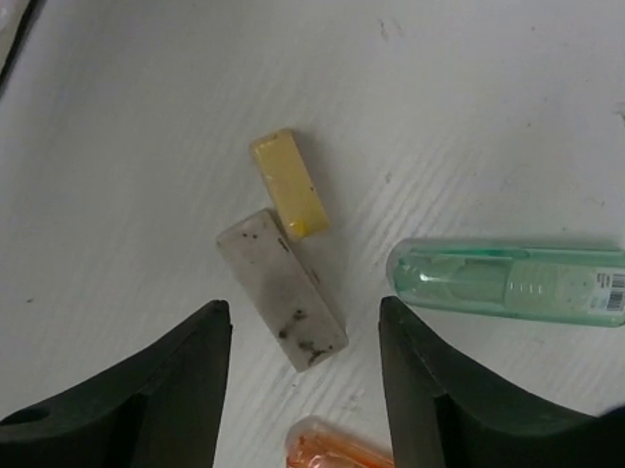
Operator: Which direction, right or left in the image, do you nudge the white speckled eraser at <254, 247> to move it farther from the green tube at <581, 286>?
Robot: left
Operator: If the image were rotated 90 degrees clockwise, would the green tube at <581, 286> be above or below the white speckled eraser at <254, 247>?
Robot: below
